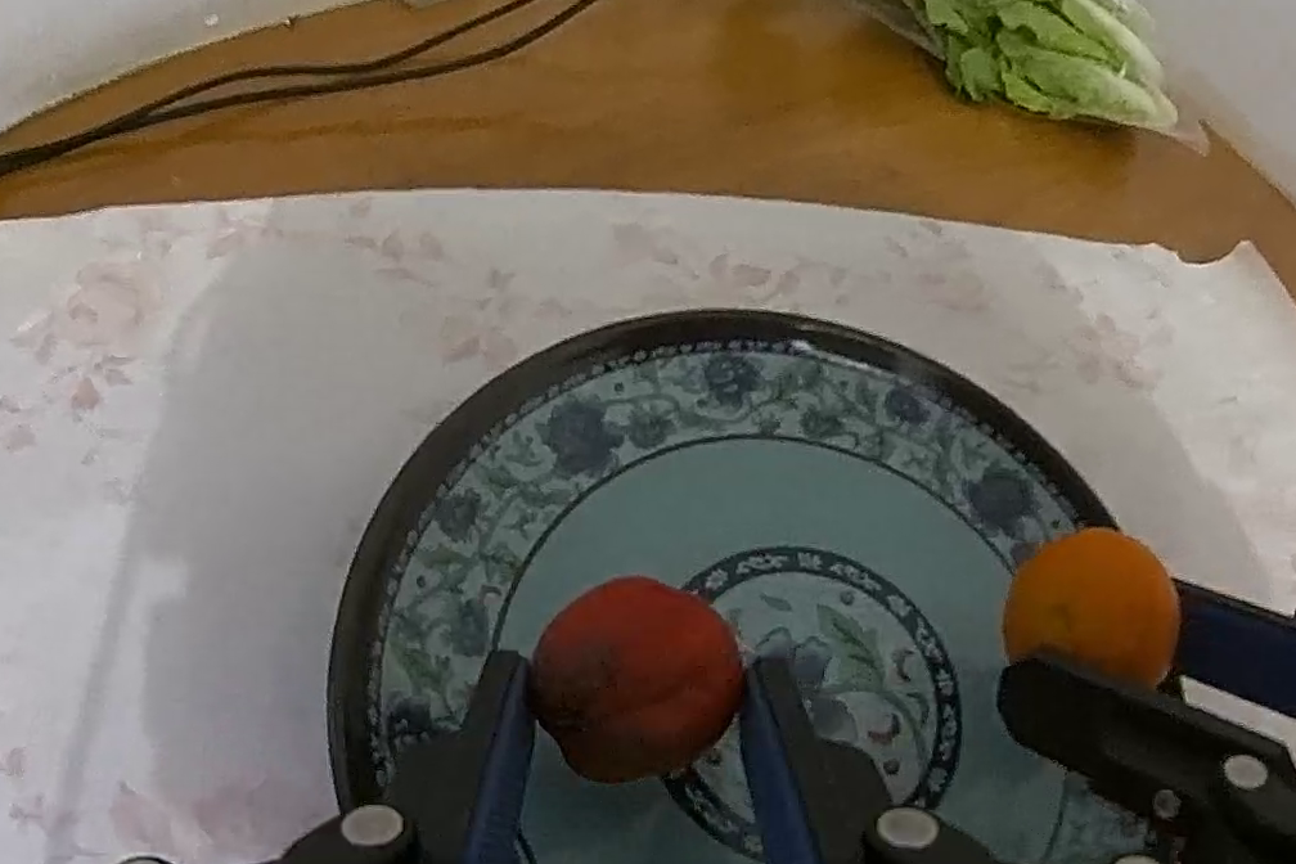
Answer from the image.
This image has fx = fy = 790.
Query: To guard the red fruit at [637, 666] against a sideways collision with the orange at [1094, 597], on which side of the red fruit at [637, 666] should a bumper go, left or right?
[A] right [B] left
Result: [A] right
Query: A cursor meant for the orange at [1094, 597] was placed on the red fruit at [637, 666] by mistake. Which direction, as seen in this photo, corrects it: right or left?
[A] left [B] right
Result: [B] right
